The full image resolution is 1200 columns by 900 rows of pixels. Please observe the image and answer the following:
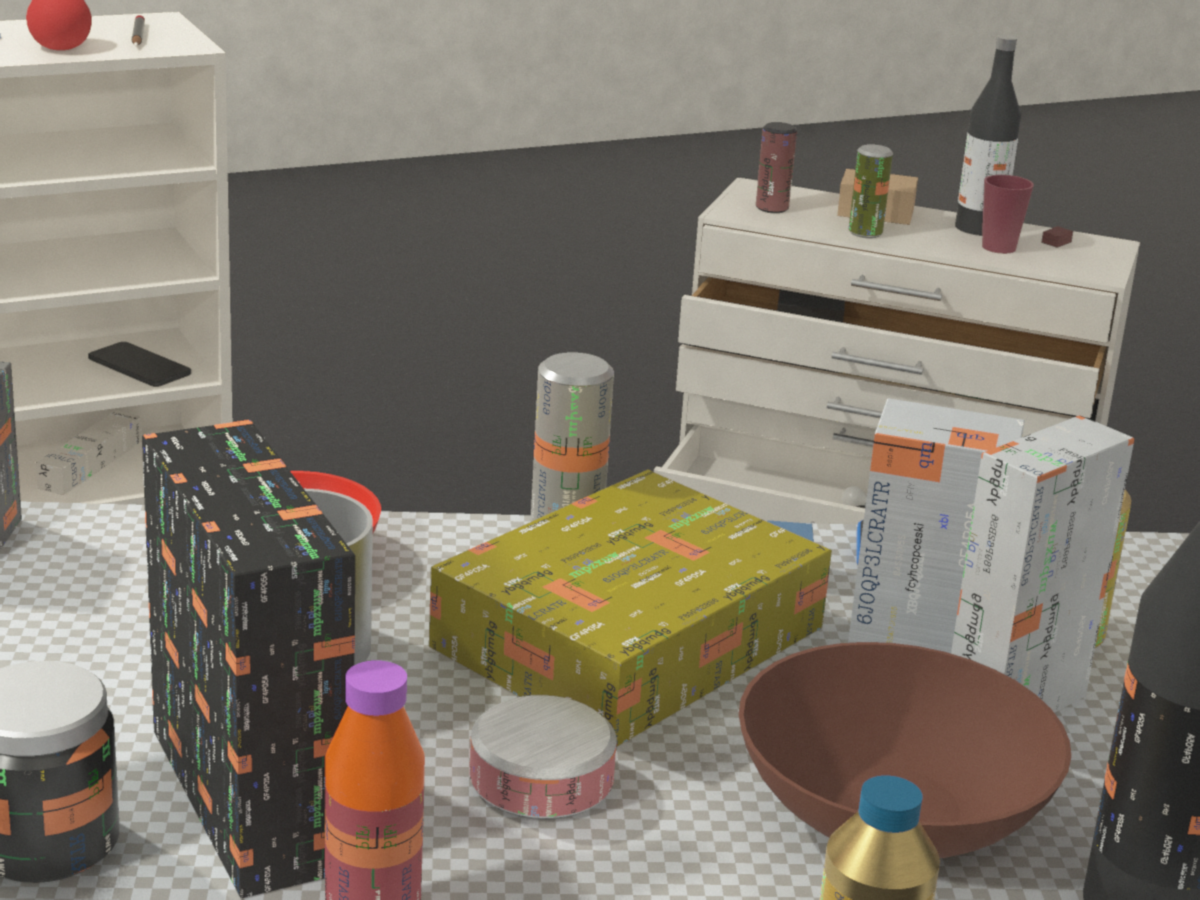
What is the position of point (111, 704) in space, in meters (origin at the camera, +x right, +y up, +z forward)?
(-0.299, -0.156, 1.257)

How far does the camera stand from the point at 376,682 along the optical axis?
1007 mm

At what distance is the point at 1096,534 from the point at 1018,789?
17.3cm

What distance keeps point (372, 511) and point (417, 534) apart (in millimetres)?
51

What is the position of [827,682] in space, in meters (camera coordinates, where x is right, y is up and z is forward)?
(0.139, -0.142, 1.258)

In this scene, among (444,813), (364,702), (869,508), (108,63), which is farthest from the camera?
(108,63)

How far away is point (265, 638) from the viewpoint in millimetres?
1034

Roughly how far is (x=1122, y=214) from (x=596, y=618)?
145.58 inches

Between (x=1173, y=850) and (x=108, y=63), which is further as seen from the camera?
(x=108, y=63)

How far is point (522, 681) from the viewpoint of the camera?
1285mm

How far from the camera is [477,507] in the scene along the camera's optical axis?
10.452ft

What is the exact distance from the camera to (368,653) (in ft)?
4.345

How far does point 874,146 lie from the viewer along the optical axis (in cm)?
309.9

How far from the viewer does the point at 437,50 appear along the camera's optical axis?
4693 mm

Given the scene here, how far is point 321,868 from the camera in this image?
1.111 meters

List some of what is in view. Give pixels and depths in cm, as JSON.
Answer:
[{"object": "bowl", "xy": [907, 733], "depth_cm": 125.5}]

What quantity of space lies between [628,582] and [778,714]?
13.9cm
